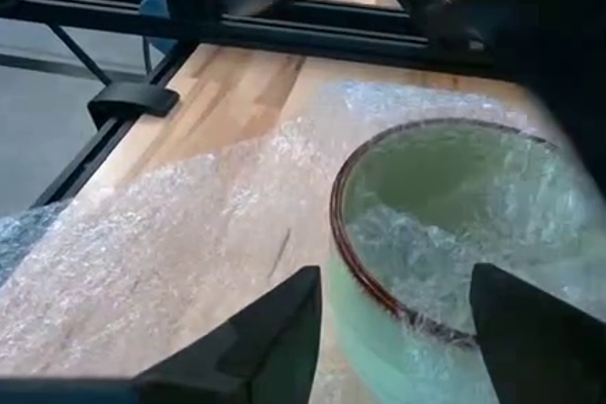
Along the gripper's pointing direction, the bubble wrap located at 162,251 lies ahead of the fingertips by 113 millimeters.
The arm's lateral step to align the jaws with the bubble wrap located at 162,251 is 113 millimeters left.
